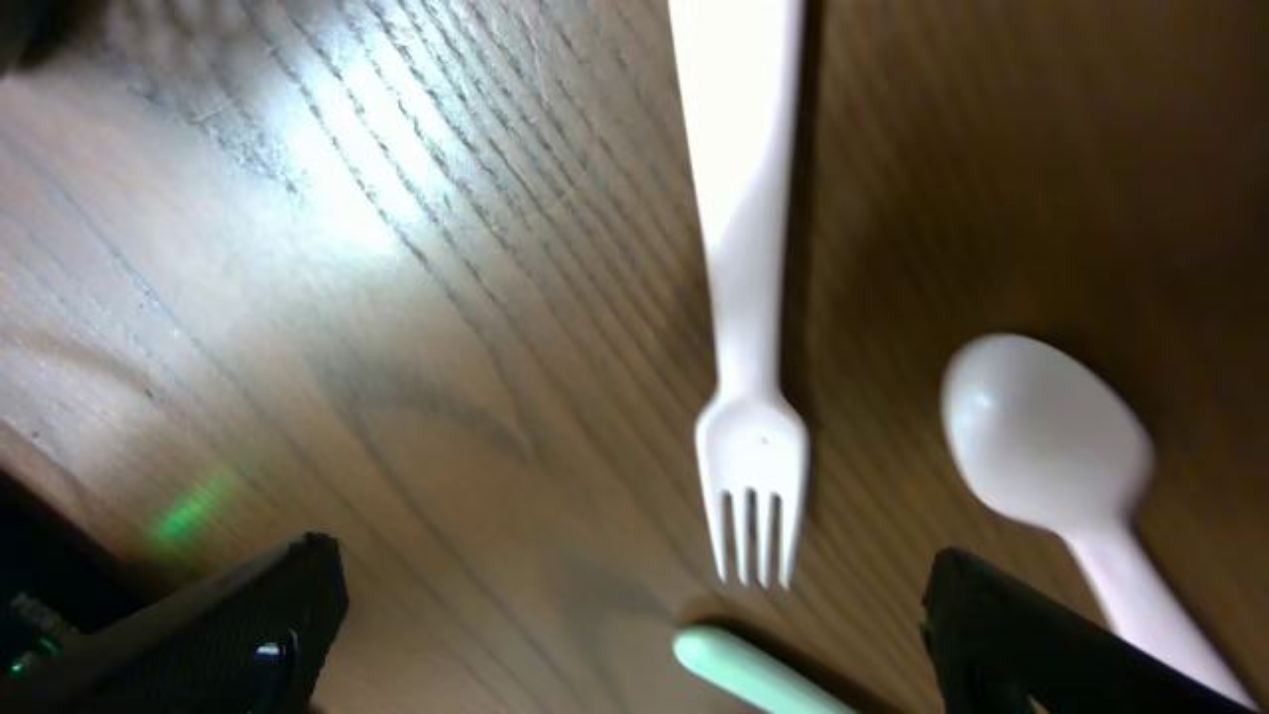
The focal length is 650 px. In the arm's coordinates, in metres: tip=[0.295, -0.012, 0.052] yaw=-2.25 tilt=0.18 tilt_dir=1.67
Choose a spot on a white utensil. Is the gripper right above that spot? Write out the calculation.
White utensil: at (1051, 443)
Spot straight below the gripper: (666, 356)
Offset right in the image ≈ 0.085 m
Offset up in the image ≈ -0.008 m
Image right, in the arm's axes = (cos(yaw), sin(yaw)) = (cos(-2.25), sin(-2.25)) = (-0.628, -0.778)
Image up, in the arm's axes = (-sin(yaw), cos(yaw)) = (0.778, -0.628)
Move = offset right · image right + offset up · image up = 0.085 · (-0.628, -0.778) + (-0.008) · (0.778, -0.628) = (-0.060, -0.061) m
New position = tip + move = (0.295, -0.012) + (-0.060, -0.061) = (0.235, -0.073) m
Length of the move = √((-0.060)² + (-0.061)²) = 0.086 m
Lined up (within 0.02 m)? 0.086 ≥ 0.02, so no
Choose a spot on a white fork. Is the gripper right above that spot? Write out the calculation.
White fork: at (738, 36)
Spot straight below the gripper: (666, 356)
Offset right in the image ≈ 0.011 m
Offset up in the image ≈ 0.068 m
Image right, in the arm's axes = (cos(yaw), sin(yaw)) = (cos(-2.25), sin(-2.25)) = (-0.628, -0.778)
Image up, in the arm's axes = (-sin(yaw), cos(yaw)) = (0.778, -0.628)
Move = offset right · image right + offset up · image up = 0.011 · (-0.628, -0.778) + 0.068 · (0.778, -0.628) = (0.046, -0.051) m
New position = tip + move = (0.295, -0.012) + (0.046, -0.051) = (0.341, -0.063) m
Length of the move = √(0.046² + (-0.051)²) = 0.069 m
Lined up (within 0.02 m)? 0.069 ≥ 0.02, so no
